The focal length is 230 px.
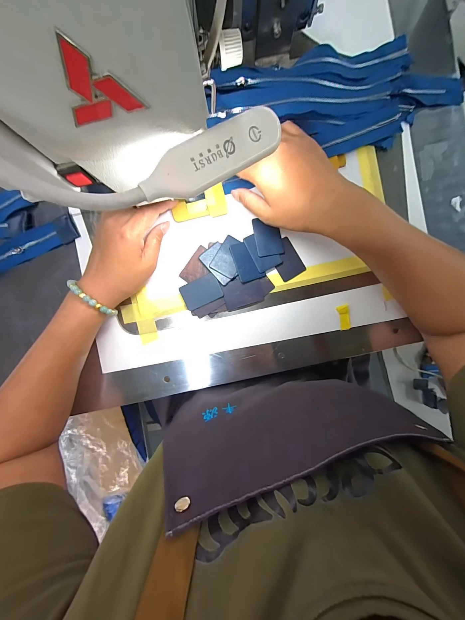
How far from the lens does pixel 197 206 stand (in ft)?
0.988

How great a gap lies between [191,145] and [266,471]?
0.243 m

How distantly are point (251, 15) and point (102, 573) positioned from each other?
20.41 inches

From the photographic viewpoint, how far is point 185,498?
0.185 meters

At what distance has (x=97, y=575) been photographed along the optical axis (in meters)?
0.154

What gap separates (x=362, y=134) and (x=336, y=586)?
16.87 inches

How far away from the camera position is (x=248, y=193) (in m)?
0.270

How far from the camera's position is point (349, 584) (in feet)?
0.404

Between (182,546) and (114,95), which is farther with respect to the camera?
(182,546)

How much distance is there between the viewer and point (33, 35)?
0.084m

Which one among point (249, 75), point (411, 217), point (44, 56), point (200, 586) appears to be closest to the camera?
point (44, 56)

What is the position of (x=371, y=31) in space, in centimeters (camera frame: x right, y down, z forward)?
(18.2, -36.5, 30.1)

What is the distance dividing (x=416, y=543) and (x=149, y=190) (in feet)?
0.871

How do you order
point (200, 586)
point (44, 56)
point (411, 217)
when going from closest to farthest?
1. point (44, 56)
2. point (200, 586)
3. point (411, 217)

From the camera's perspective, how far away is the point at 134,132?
133 millimetres

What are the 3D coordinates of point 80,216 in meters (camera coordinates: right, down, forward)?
(-0.202, -0.125, 0.307)

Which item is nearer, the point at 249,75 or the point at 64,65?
the point at 64,65

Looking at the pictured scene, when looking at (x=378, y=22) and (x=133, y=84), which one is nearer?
(x=133, y=84)

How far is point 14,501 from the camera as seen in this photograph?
0.646 feet

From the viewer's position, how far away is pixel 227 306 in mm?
306

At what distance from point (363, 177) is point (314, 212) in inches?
5.94

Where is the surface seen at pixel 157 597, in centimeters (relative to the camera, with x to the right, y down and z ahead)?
(-4.6, 17.8, 14.2)

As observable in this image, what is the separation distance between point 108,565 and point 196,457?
8.4 centimetres
